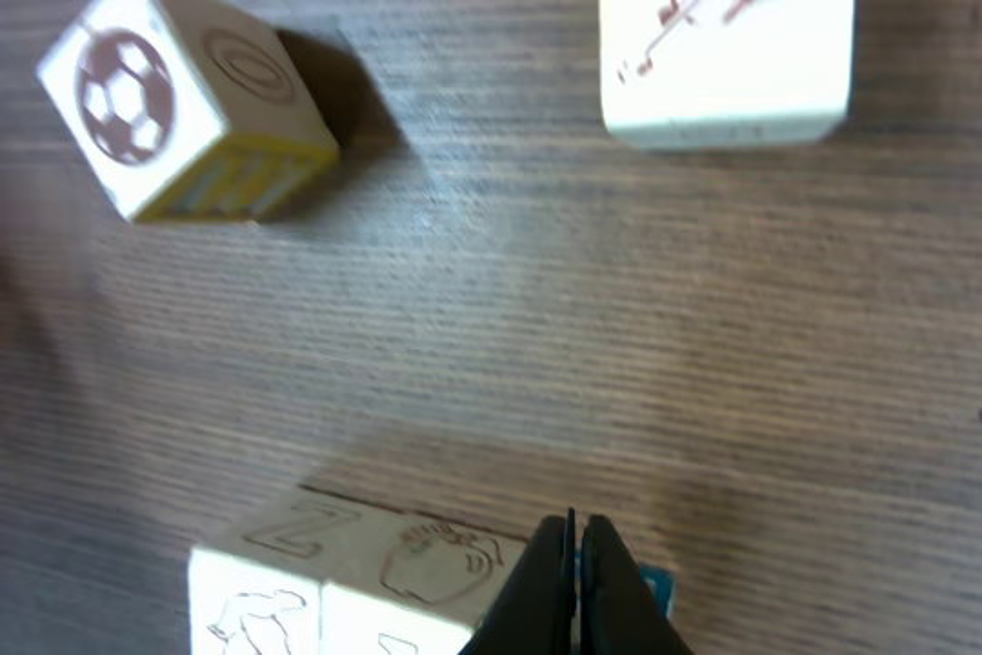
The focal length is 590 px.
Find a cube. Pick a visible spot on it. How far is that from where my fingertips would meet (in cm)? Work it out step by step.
Where the fingertips would meet: pixel (575, 542), depth: about 9.5 cm
Cube: pixel (171, 80), depth: about 9.4 cm
Forward = object depth - fingertip depth = 9.4 - 9.5 = -0.1 cm
Right of the fingertips: about -6.5 cm
Down from the fingertips: about -7.4 cm
Straight-line distance = sqrt(forward^2 + right^2 + down^2) = sqrt((-0.1)^2 + (-6.5)^2 + (-7.4)^2) = 9.8 cm
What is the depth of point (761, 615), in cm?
11.6
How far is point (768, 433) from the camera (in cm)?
10.9
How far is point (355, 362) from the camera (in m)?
0.130
